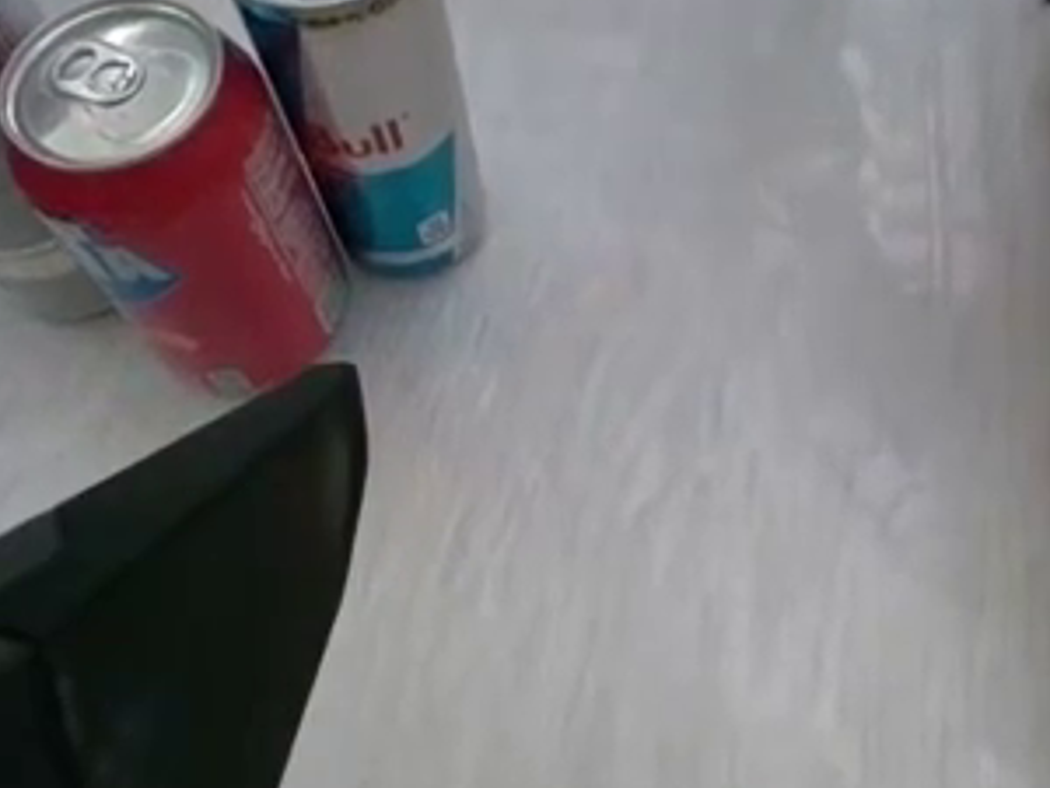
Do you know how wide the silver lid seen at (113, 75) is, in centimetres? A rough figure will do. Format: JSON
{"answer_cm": 5}

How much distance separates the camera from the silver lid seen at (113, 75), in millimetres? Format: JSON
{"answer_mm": 270}

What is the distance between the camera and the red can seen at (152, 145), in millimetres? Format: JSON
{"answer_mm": 260}

